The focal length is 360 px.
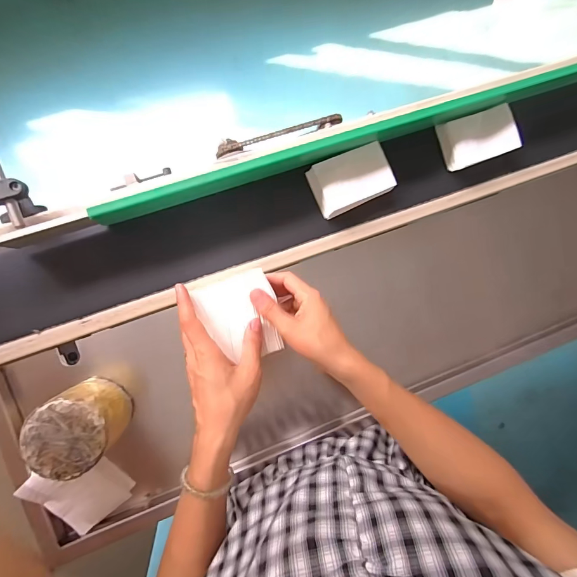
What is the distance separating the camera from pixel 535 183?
58.3 cm

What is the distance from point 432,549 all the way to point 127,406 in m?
0.364

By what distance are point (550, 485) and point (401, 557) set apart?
2052 millimetres

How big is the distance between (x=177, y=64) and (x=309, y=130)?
1.383 m

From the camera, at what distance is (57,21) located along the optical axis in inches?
53.78

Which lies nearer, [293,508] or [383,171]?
[293,508]

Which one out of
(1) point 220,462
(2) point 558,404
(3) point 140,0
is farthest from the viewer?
(2) point 558,404

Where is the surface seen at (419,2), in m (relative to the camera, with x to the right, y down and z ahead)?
(0.793, -1.732, 2.141)

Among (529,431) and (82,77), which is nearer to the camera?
(82,77)

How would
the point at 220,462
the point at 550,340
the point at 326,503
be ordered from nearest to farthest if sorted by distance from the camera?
the point at 326,503
the point at 220,462
the point at 550,340

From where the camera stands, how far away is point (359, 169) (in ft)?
1.602

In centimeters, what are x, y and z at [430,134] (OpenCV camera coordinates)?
(21.5, -23.2, 53.4)

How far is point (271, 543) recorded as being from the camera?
0.272 m

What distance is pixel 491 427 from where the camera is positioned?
1.567 metres

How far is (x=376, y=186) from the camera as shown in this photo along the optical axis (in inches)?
19.43

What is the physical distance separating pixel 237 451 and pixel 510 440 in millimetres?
1759

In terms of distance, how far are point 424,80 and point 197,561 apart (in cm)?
184.1

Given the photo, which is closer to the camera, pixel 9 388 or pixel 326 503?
pixel 326 503

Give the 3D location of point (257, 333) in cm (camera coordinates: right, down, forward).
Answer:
(-3.5, 5.1, 40.5)

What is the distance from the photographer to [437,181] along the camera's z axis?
54.0 cm

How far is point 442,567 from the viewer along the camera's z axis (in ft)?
0.725

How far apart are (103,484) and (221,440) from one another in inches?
8.57

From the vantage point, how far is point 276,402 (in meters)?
0.618
